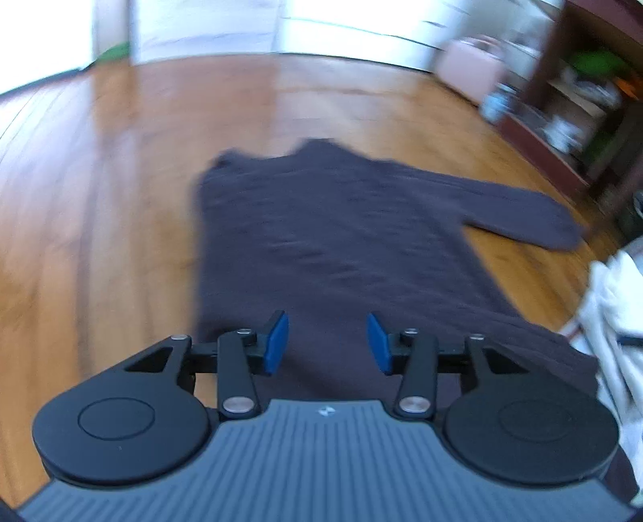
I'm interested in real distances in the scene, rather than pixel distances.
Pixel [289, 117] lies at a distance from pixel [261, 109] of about 7cm.
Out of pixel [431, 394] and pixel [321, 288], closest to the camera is pixel [431, 394].
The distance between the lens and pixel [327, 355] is 24cm.
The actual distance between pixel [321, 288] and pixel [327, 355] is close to 6cm.
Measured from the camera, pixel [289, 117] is 59cm away.
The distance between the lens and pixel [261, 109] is 59cm.
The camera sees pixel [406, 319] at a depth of 27cm.
